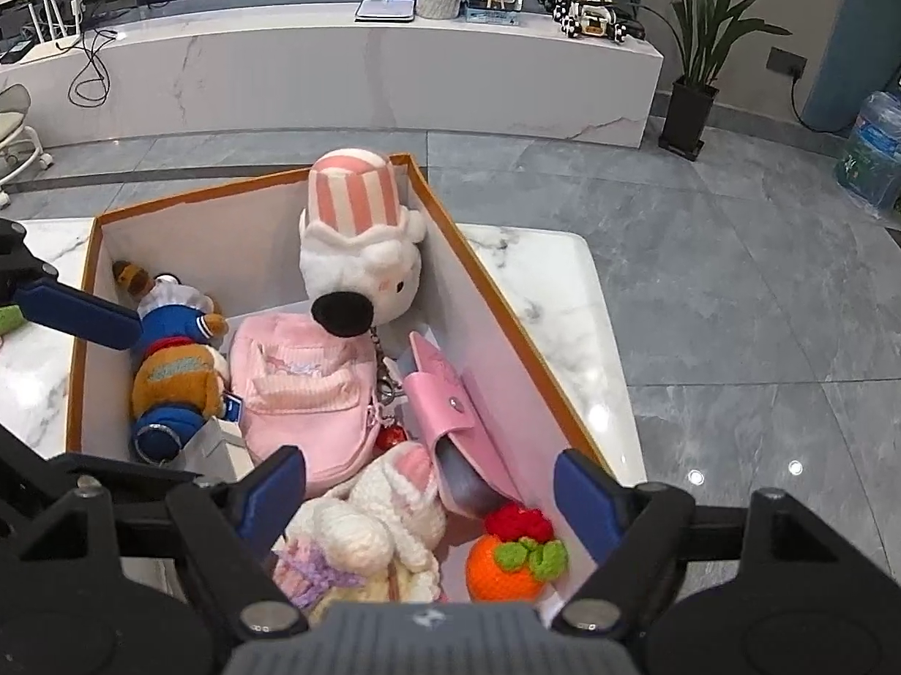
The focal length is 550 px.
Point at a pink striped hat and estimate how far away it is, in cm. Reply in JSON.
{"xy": [353, 197], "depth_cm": 30.4}
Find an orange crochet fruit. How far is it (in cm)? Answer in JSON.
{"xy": [487, 583], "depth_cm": 24.7}
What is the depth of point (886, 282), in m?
1.17
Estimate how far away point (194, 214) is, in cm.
32.4
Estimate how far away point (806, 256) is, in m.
1.21
